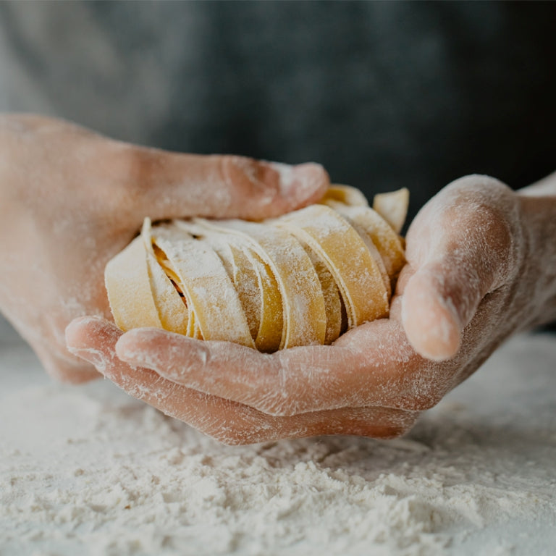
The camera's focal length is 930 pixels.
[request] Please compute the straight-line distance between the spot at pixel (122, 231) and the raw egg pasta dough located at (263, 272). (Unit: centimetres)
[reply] Around 7.3 cm
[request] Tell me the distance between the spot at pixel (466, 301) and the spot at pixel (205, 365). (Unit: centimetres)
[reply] Around 8.0 cm
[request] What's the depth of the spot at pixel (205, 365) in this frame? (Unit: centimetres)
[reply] Around 28.4 cm
